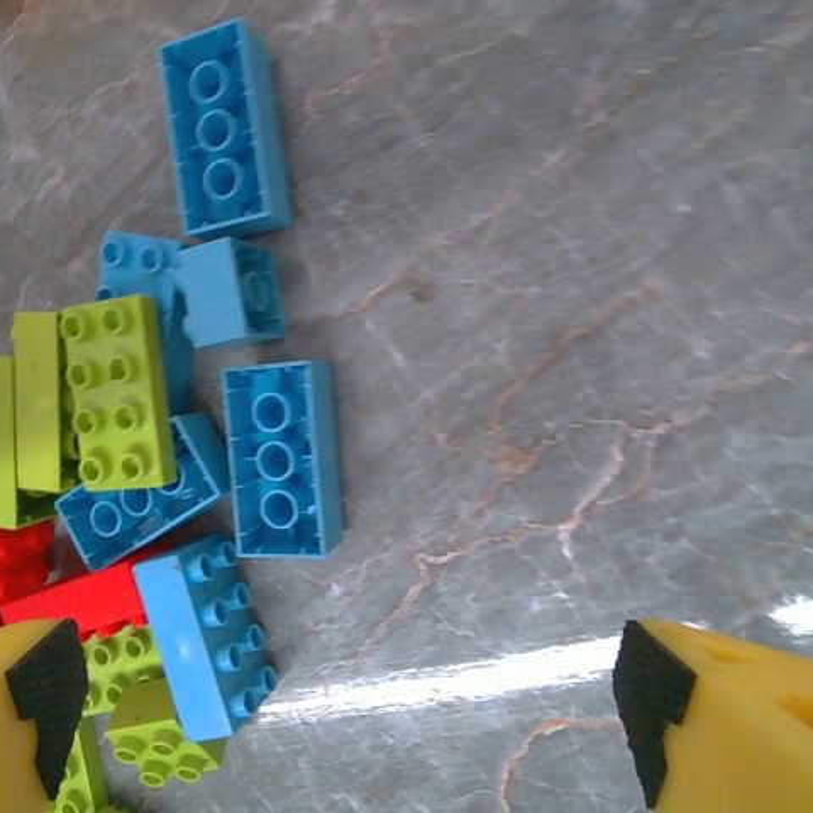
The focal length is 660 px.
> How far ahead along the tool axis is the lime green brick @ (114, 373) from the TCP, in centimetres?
about 13.2 cm
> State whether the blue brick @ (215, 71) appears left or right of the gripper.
left
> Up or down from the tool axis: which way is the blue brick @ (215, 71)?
up
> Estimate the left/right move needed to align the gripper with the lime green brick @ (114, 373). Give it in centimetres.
left by 7.7 cm
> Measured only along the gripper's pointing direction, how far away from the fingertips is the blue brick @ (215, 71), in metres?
about 0.174 m
